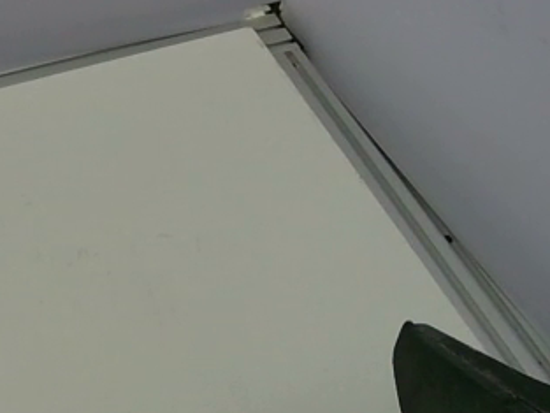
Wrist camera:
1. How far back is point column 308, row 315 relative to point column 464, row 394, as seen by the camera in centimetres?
Roughly 39.5 centimeters
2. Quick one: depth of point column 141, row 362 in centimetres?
Roughly 47.2 centimeters
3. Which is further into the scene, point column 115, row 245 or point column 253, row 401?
Point column 115, row 245
